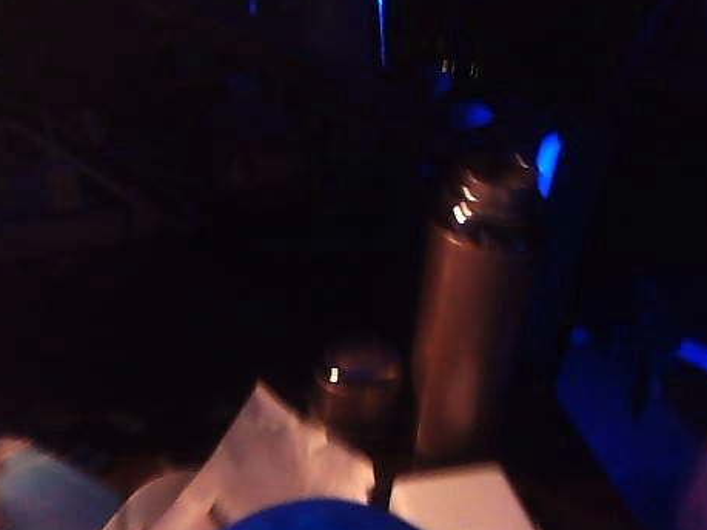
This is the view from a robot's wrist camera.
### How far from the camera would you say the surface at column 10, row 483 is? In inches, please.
16.7 in

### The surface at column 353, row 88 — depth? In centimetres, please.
73.2 cm

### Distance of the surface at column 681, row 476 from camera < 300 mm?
No

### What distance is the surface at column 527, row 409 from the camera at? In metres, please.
0.548 m

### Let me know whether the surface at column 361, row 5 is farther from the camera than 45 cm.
Yes

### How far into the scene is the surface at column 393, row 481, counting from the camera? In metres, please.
0.455 m

